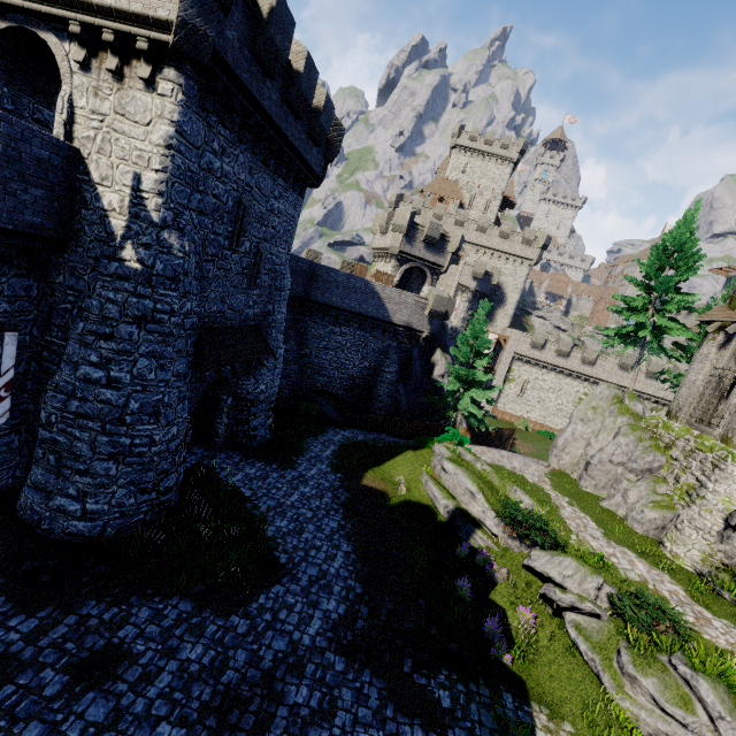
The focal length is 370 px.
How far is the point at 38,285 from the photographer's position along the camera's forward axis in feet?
36.0

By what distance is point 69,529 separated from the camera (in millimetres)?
10984

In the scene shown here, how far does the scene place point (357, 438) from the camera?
81.3 ft

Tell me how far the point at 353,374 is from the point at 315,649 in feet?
68.2

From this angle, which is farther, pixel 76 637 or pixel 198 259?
pixel 198 259

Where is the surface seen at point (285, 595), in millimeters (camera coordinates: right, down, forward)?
(-2517, 6953, 11266)

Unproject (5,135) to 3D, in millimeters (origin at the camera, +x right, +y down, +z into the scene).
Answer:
(-8558, -5493, 8680)

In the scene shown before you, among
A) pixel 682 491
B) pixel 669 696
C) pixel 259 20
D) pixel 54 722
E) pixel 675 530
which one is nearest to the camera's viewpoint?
pixel 54 722

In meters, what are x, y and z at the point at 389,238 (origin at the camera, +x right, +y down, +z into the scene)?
(1.88, -11.45, 32.56)

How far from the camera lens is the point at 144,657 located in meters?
8.59

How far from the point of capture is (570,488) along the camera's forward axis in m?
20.7

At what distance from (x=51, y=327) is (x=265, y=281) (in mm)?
8495

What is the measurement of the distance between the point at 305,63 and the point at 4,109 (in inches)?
379

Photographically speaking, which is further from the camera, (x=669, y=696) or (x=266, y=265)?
(x=266, y=265)

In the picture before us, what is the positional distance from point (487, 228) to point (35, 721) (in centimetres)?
5281

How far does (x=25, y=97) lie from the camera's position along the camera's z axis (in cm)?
1179

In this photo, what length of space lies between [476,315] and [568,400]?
26011mm

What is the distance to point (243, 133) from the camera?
12.4 m

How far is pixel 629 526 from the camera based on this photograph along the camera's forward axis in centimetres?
1764

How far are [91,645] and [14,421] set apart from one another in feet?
24.1

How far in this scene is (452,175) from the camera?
5975 cm

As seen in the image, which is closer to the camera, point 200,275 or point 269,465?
point 200,275

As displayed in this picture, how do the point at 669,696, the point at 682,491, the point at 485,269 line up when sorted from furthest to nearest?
the point at 485,269
the point at 682,491
the point at 669,696
